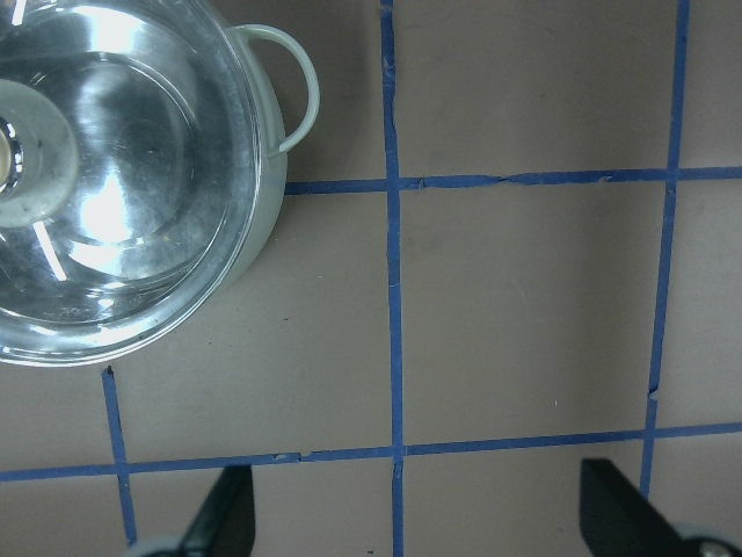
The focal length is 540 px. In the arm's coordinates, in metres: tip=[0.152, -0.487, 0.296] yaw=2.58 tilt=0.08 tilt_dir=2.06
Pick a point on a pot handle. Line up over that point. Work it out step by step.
Pot handle: pixel (251, 31)
Going straight down, the gripper lands at: (365, 295)
Offset right in the image ≈ -0.066 m
Offset up in the image ≈ 0.176 m
Image right, in the arm's axes = (cos(yaw), sin(yaw)) = (cos(2.58), sin(2.58)) = (-0.846, 0.533)
Image up, in the arm's axes = (-sin(yaw), cos(yaw)) = (-0.533, -0.846)
Move = offset right · image right + offset up · image up = -0.066 · (-0.846, 0.533) + 0.176 · (-0.533, -0.846) = (-0.038, -0.184) m
Target = tip + move = (0.152, -0.487) + (-0.038, -0.184) = (0.114, -0.671) m
Distance to move = √((-0.038)² + (-0.184)²) = 0.188 m
Lined up before the move (within 0.02 m)? 0.188 ≥ 0.02, so no
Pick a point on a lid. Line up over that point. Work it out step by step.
Lid: pixel (130, 132)
Going straight down, the gripper lands at: (365, 295)
Offset right in the image ≈ -0.162 m
Offset up in the image ≈ 0.130 m
Image right, in the arm's axes = (cos(yaw), sin(yaw)) = (cos(2.58), sin(2.58)) = (-0.846, 0.533)
Image up, in the arm's axes = (-sin(yaw), cos(yaw)) = (-0.533, -0.846)
Move = offset right · image right + offset up · image up = -0.162 · (-0.846, 0.533) + 0.130 · (-0.533, -0.846) = (0.068, -0.196) m
Target = tip + move = (0.152, -0.487) + (0.068, -0.196) = (0.220, -0.683) m
Distance to move = √(0.068² + (-0.196)²) = 0.207 m
Lined up before the move (within 0.02 m)? 0.207 ≥ 0.02, so no
